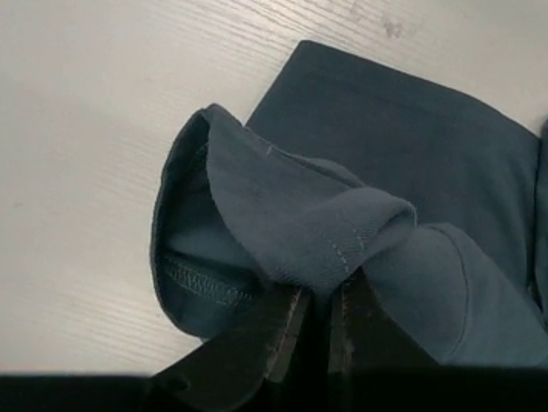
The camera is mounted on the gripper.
The point at <326, 285> is at a depth of 14cm.
From the lens, the point at <347, 49> is about 39cm away.
In camera coordinates, the point at <343, 111> has a depth of 39cm.
From the viewpoint of this photo, the point at <307, 37> is 39cm away.
As the crow flies, the point at <100, 122> to the point at <464, 53> is 24cm.
